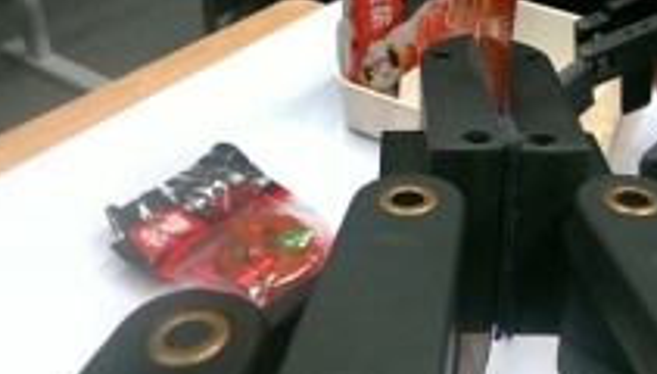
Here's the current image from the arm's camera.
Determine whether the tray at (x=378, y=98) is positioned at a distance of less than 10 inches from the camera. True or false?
False
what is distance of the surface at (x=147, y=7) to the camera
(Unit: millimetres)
Maybe 2331 millimetres.
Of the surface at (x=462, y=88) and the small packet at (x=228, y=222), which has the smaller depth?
The surface at (x=462, y=88) is nearer.
